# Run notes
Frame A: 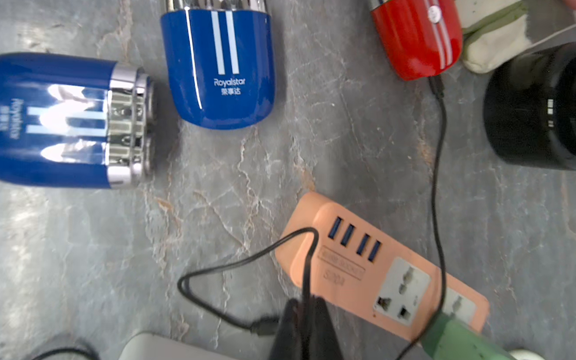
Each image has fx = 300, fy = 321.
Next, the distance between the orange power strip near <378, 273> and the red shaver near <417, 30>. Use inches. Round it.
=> 6 inches.
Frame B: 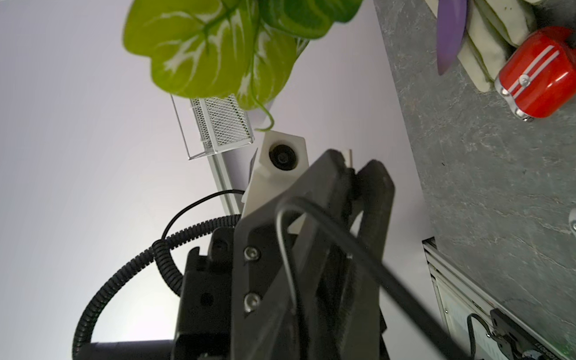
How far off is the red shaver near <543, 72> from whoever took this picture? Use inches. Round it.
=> 9 inches.
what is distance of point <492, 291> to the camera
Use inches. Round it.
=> 18 inches.
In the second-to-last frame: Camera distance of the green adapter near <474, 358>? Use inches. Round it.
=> 7 inches.
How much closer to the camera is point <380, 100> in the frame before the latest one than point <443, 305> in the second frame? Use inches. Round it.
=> 18 inches.
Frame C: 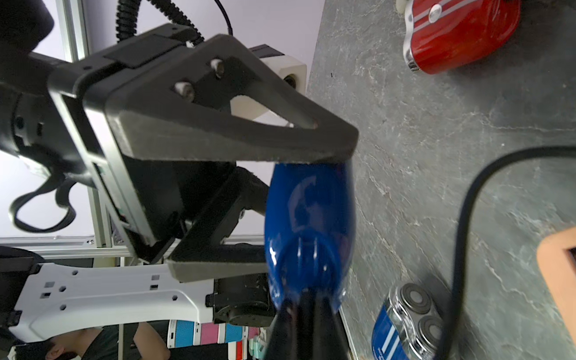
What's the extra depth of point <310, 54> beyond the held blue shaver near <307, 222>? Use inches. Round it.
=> 17 inches.
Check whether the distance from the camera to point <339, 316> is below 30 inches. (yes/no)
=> Yes.
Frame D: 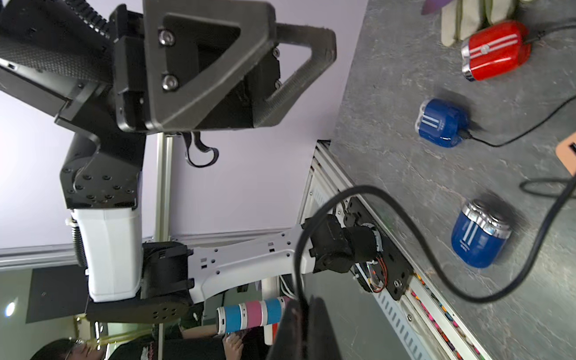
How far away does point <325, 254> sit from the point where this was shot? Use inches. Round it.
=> 19 inches.
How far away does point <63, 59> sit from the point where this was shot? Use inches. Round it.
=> 7 inches.
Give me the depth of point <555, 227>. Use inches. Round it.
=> 12 inches.
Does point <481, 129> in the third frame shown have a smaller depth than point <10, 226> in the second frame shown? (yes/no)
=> Yes.
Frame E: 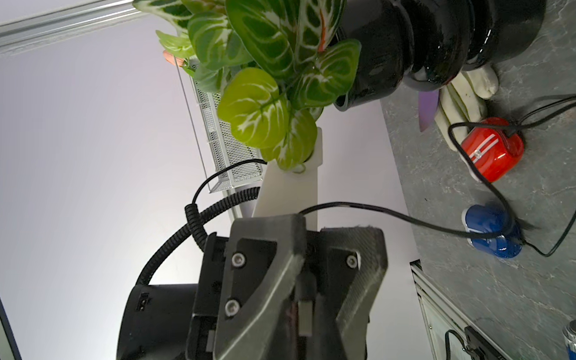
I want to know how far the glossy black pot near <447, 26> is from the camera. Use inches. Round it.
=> 9 inches.
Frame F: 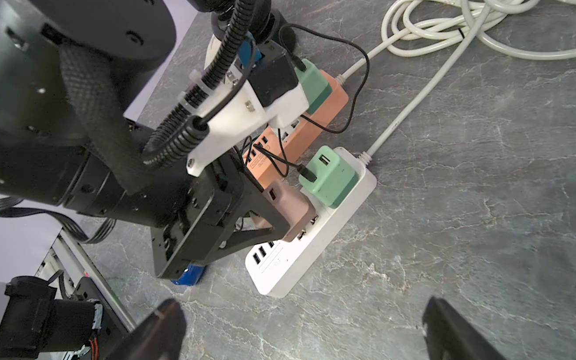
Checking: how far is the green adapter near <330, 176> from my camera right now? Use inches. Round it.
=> 10 inches.
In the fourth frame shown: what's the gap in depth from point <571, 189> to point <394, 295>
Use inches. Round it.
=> 10 inches.
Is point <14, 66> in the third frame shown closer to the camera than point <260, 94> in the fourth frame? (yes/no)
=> Yes.
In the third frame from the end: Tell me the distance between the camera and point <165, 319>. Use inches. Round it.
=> 16 inches.
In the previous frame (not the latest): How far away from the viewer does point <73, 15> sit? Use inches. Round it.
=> 24 inches.
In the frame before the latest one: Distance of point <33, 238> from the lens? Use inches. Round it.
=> 28 inches.
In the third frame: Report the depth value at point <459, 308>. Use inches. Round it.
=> 8 inches.
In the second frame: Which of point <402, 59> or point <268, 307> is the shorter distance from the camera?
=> Point <268, 307>.
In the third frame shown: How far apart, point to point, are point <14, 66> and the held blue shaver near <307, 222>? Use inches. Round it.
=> 5 inches.
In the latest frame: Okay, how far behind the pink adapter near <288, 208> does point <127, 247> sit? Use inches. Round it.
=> 11 inches.
